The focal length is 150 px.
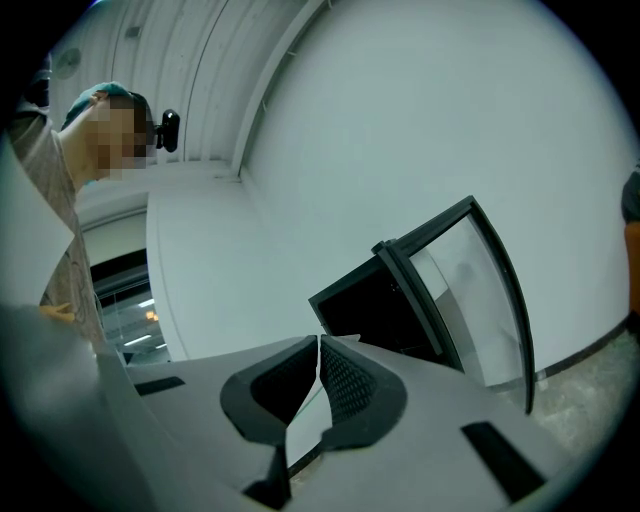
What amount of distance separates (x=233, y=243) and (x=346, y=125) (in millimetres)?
1124

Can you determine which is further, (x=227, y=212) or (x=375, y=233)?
(x=227, y=212)

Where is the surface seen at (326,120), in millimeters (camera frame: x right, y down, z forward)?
(34, -810, 713)

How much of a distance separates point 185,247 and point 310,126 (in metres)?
1.20

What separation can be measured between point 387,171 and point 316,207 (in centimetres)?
46.8

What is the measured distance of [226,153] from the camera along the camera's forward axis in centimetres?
130.6

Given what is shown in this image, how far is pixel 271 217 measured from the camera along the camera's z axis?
126.9 centimetres

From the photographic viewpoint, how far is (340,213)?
821mm

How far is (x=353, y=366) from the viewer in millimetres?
66

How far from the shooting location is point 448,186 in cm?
45.3

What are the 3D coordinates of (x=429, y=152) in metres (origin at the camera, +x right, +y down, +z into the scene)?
(0.433, -0.419, 0.453)

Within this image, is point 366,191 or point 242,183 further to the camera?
point 242,183

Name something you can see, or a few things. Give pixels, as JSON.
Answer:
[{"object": "person", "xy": [60, 199]}, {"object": "pale thin pane", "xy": [306, 414]}]

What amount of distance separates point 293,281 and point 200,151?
1.64 metres

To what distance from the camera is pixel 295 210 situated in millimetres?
1055

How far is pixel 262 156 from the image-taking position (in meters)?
1.20

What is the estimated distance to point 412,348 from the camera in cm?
57.8

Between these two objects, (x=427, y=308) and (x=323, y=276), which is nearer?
(x=427, y=308)
